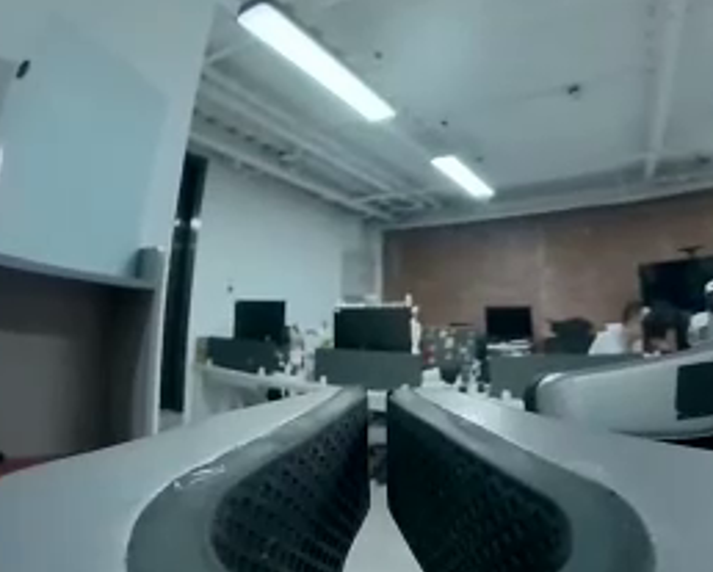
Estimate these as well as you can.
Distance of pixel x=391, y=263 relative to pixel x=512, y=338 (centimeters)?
171.6 centimeters
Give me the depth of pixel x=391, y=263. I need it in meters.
5.282 meters
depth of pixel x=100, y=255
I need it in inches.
21.8 inches
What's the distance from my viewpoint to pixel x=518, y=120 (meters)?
3.237 meters
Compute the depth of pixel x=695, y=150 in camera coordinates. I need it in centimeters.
355.2 centimeters
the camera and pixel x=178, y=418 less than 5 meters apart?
yes
